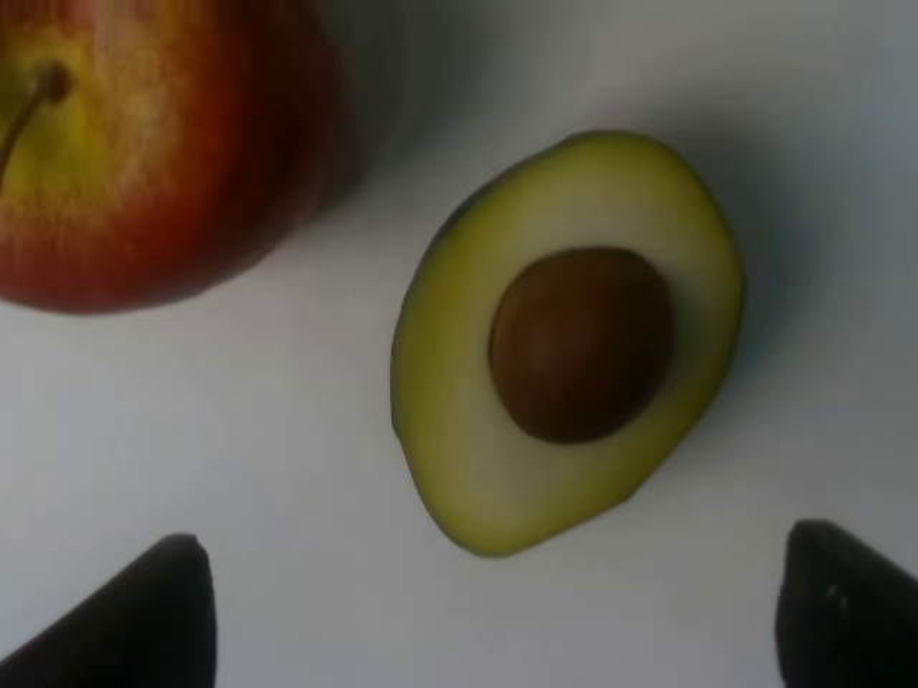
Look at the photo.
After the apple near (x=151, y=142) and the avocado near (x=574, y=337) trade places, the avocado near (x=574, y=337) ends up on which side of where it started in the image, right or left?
left
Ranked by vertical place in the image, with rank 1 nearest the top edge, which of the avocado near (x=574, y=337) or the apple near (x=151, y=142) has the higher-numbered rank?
the avocado
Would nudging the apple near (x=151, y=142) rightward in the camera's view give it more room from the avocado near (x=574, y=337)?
no
